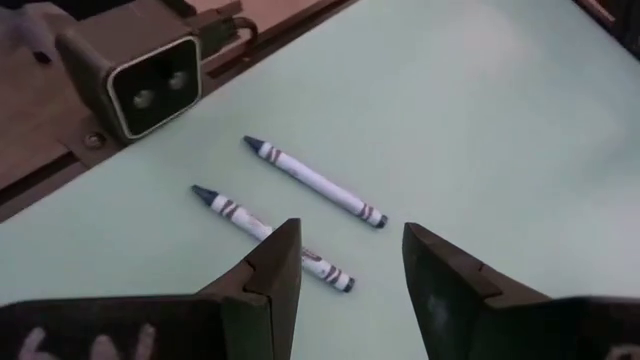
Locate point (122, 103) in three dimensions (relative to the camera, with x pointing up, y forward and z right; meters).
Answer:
(0.032, 0.130, -0.082)

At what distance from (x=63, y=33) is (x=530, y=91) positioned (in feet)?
1.131

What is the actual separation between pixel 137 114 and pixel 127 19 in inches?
1.49

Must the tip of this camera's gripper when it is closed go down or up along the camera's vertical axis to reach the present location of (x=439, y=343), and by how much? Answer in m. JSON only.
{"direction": "down", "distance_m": 0.021}

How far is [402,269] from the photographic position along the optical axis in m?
0.183

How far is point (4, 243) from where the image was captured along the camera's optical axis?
0.406 ft

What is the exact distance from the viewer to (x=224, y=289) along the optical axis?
62 millimetres

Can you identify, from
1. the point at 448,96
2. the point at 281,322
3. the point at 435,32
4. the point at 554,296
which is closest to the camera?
the point at 281,322

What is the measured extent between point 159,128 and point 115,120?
29 millimetres

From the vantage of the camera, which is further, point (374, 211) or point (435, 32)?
point (435, 32)

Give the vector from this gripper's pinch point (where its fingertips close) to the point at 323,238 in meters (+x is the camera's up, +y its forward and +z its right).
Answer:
(-0.012, 0.063, -0.012)

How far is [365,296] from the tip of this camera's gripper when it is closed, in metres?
0.072

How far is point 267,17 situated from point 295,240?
0.188 m

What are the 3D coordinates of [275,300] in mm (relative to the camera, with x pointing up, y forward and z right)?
(-25, 69, -11)

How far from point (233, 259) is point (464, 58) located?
0.263 metres

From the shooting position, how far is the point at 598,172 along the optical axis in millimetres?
292

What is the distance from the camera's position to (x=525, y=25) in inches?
13.83

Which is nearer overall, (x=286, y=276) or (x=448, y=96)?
(x=286, y=276)

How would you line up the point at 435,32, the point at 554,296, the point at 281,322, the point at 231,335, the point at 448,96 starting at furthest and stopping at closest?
the point at 435,32, the point at 448,96, the point at 554,296, the point at 281,322, the point at 231,335

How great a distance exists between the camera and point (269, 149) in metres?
0.178

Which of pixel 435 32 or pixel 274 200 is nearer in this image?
pixel 274 200

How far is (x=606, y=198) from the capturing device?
281 millimetres

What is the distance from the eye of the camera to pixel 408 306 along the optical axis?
174 mm

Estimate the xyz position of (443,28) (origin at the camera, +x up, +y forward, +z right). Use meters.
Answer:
(0.142, 0.299, 0.109)

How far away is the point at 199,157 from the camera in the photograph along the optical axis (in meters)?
0.166

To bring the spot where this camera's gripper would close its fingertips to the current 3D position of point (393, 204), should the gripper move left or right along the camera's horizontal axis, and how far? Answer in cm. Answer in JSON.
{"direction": "right", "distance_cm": 3.1}

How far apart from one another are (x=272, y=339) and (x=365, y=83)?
0.651 feet
